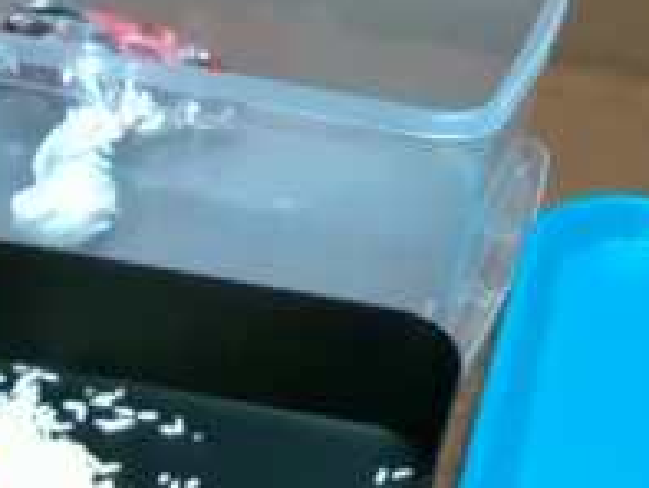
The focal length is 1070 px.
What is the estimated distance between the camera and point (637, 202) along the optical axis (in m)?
0.435

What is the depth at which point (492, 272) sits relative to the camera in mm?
406

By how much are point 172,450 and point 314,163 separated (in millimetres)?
96

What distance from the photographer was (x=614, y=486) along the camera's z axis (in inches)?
12.79

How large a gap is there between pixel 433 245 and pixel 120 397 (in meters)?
0.110

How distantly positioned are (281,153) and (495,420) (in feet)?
0.350

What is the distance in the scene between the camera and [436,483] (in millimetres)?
324

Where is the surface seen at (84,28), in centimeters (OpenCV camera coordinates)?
(-10.1, -9.4, 49.1)

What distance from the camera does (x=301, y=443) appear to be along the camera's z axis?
0.342m

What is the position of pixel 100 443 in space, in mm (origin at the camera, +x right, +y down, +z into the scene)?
(-64, 59, 342)

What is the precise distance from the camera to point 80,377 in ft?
1.206

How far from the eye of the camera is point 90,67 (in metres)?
0.335

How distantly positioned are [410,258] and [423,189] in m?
0.036

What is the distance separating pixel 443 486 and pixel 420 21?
22.7 centimetres

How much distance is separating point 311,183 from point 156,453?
0.093 meters

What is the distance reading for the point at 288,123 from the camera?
319mm

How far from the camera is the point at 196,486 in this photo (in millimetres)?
327

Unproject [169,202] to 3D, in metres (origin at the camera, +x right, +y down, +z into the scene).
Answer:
(-0.048, -0.014, 0.365)
